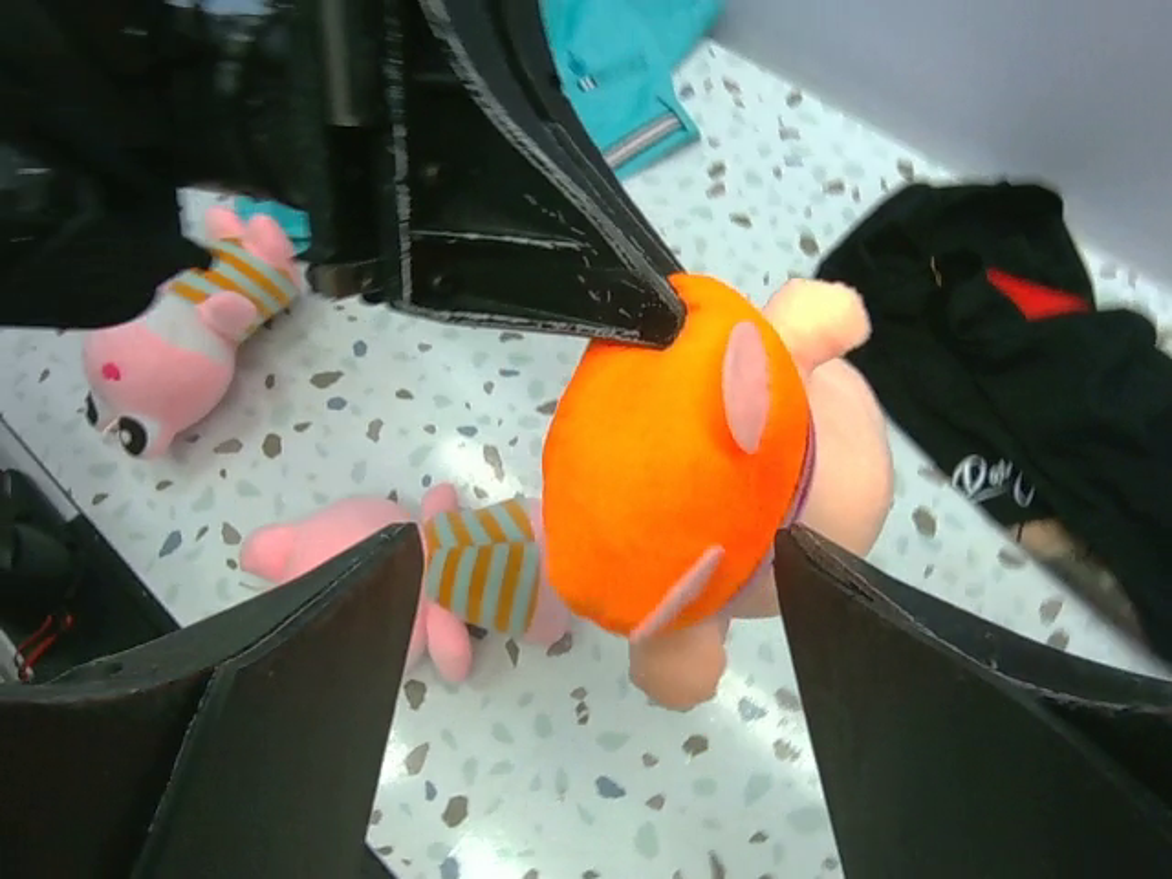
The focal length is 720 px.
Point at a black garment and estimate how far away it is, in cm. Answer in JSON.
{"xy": [1064, 394], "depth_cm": 48.8}
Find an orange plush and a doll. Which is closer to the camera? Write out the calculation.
Orange plush: at (678, 447), depth ≈ 17.2 cm
Doll: at (160, 367), depth ≈ 49.3 cm
Compare the depths: 17.2 < 49.3
Closer to the camera: orange plush
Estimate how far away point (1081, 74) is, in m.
0.538
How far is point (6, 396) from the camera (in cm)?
57.9
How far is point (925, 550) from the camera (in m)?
0.504
